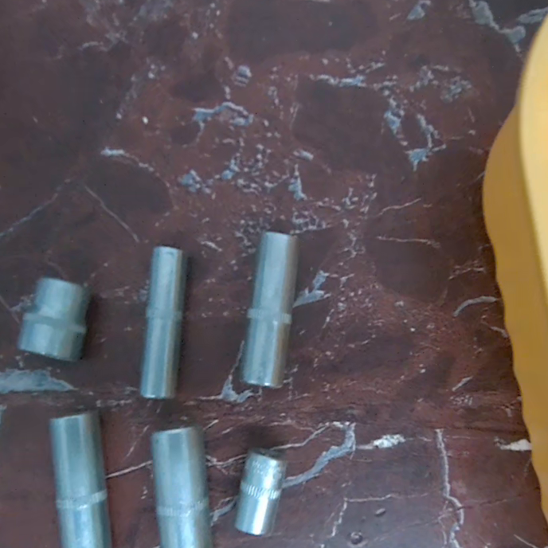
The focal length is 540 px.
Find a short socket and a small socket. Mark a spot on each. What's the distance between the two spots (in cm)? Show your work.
Short socket: pixel (56, 316), depth ≈ 16.8 cm
Small socket: pixel (263, 479), depth ≈ 17.7 cm
Difference in the image plane ≈ 8.1 cm
Depth difference = 17.7 - 16.8 = 0.9 cm
Total distance = sqrt(difference in the image plane^2 + depth difference^2) = sqrt(8.1^2 + 0.9^2) = 8.1 cm
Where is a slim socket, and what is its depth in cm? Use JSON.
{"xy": [183, 512], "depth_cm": 17.2}
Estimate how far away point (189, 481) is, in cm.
17.3
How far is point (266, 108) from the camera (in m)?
0.191
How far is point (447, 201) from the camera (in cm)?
19.6
